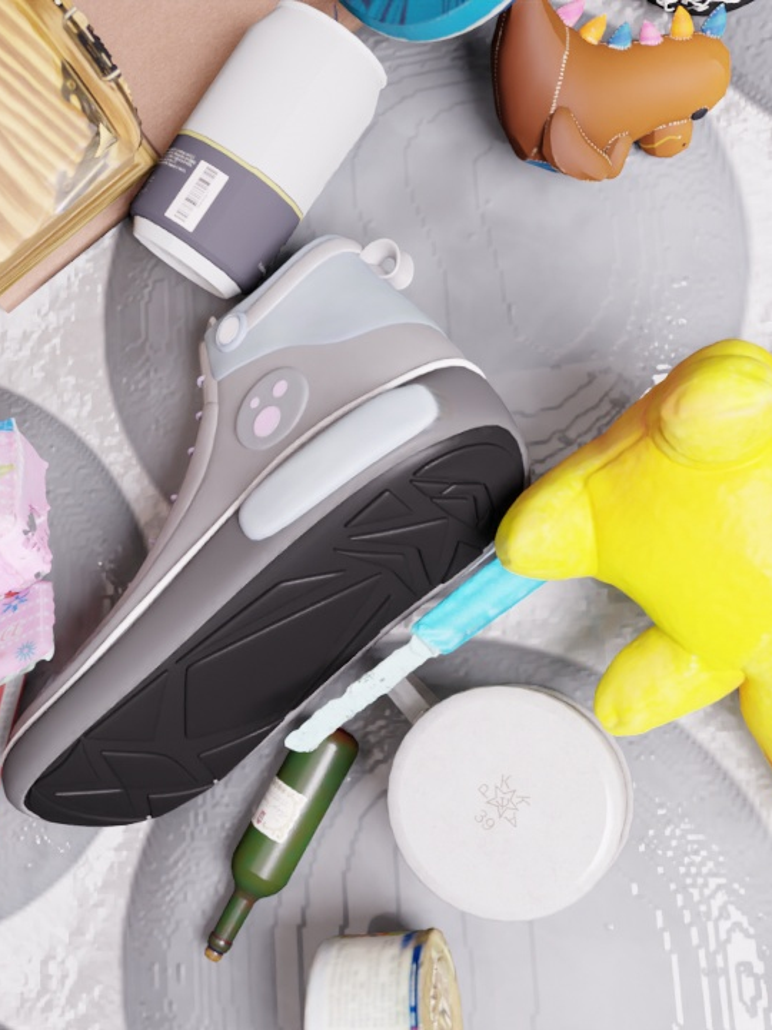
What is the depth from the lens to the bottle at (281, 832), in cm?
52.6
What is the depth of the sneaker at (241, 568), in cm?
53.7
